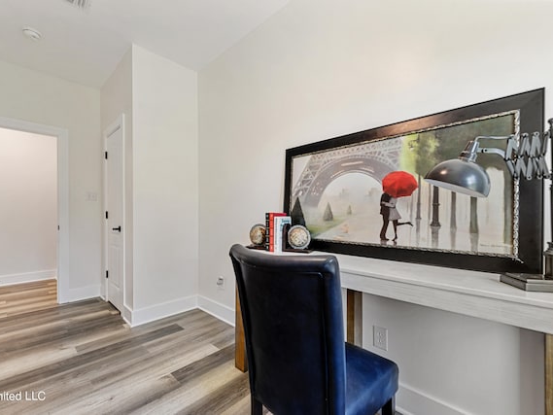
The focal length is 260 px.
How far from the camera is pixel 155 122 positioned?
268 centimetres

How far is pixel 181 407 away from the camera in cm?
146

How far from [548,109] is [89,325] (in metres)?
3.58

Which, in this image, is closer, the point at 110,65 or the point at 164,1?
the point at 164,1

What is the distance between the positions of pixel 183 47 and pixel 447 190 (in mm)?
2676

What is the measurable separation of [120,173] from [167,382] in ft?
7.09

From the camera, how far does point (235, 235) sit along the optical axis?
2506mm

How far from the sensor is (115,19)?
2.19 metres

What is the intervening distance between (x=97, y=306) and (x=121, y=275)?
666 millimetres

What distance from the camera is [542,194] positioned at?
3.40 ft

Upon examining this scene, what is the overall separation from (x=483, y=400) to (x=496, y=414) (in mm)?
55

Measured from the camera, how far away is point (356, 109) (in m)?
1.67

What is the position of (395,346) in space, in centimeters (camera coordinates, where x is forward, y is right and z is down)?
(146, 66, 78)

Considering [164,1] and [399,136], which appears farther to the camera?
[164,1]

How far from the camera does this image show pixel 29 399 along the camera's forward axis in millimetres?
1487

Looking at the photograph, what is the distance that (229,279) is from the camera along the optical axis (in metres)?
2.55

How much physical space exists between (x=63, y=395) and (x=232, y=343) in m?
1.11

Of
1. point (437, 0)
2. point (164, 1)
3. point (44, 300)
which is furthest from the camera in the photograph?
point (44, 300)

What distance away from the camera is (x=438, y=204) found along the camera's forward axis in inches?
51.0

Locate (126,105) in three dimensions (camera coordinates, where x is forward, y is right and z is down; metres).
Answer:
(2.64, -1.55, -1.05)

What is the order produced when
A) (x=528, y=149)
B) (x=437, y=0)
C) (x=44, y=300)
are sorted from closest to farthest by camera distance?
(x=528, y=149)
(x=437, y=0)
(x=44, y=300)

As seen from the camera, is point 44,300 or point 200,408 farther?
point 44,300

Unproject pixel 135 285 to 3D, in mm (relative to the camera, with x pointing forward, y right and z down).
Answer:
(2517, -1389, 764)
